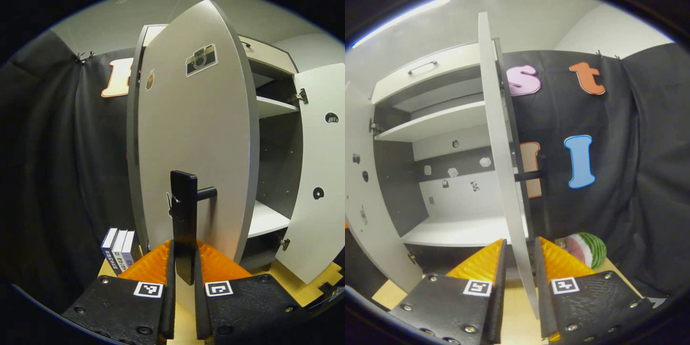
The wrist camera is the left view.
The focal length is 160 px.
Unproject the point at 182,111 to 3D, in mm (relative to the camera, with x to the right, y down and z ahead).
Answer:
(10, -72, 147)

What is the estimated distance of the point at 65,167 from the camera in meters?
0.522

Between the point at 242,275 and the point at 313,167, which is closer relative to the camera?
the point at 242,275

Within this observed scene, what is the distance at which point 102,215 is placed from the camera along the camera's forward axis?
25.50 inches

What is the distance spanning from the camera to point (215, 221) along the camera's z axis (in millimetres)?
123

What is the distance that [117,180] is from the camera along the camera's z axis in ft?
2.091

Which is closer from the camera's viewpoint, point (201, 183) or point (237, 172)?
point (237, 172)

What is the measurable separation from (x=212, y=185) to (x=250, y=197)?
0.035m

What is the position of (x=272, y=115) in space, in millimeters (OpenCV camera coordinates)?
(384, -255, 466)

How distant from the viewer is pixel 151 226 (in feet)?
0.922

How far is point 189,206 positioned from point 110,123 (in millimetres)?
627

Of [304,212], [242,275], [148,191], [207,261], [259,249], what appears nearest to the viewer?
[242,275]

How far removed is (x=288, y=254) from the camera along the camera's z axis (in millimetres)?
368

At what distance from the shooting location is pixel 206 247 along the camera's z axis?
113 millimetres

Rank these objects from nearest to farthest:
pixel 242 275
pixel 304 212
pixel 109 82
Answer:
pixel 242 275
pixel 304 212
pixel 109 82

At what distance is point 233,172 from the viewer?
10.2cm

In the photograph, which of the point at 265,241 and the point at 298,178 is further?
the point at 265,241

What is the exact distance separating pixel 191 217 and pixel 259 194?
635mm

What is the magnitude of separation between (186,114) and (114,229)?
1.595ft

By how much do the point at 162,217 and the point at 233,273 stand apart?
0.162m

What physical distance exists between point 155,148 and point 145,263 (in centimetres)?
16.8

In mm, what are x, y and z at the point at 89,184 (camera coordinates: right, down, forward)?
(-373, 58, 612)

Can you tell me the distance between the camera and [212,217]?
126mm
